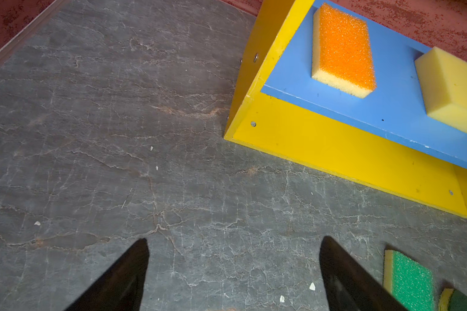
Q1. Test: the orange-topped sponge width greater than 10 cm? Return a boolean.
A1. false

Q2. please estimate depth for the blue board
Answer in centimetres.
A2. around 25.1 cm

